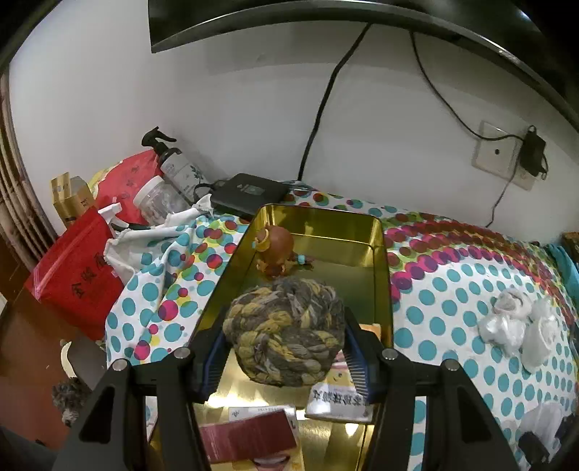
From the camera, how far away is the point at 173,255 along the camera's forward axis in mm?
294

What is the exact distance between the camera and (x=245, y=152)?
38.3 cm

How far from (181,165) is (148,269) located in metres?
0.215

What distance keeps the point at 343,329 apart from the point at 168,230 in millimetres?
313

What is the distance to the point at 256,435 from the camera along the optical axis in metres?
0.096

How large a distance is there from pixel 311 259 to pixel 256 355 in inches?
7.91

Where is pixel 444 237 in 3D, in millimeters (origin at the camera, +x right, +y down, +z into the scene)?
(265, -21, 301)

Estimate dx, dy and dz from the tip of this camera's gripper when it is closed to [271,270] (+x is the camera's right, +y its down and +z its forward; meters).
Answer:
(-0.015, -0.012, 0.116)

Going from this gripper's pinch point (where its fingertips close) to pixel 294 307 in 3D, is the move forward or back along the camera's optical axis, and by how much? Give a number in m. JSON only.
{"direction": "back", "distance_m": 0.046}

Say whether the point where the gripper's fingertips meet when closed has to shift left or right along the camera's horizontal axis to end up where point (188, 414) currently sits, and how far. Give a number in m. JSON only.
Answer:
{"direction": "left", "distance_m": 0.028}

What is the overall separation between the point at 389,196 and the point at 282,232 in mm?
244

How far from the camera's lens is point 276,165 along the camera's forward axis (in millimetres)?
387

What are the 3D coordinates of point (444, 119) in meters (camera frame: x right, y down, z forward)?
(0.245, -0.201, 0.231)

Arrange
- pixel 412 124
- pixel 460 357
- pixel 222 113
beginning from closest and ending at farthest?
1. pixel 460 357
2. pixel 412 124
3. pixel 222 113

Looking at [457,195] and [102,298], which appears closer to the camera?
[102,298]

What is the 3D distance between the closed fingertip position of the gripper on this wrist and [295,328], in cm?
5.0

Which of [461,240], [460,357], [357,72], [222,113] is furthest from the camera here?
[222,113]

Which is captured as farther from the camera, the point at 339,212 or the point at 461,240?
the point at 461,240

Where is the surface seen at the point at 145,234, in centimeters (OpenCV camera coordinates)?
(-21.5, -2.3, 29.3)

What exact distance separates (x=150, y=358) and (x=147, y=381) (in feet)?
0.571

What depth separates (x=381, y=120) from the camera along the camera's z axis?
276 mm

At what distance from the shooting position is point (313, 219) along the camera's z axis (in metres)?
0.283

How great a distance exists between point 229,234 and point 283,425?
257 mm

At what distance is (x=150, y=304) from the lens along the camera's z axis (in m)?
0.243

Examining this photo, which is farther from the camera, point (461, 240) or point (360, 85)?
point (461, 240)

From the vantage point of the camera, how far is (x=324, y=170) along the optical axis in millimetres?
368

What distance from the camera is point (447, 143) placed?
255 mm
